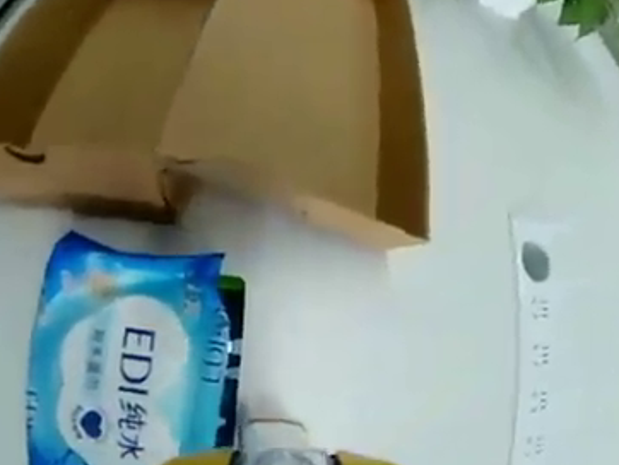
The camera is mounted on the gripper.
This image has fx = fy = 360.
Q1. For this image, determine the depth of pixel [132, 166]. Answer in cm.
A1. 15.9cm.

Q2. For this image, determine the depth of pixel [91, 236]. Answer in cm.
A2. 21.5cm.

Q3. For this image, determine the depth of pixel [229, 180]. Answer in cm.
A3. 16.5cm.

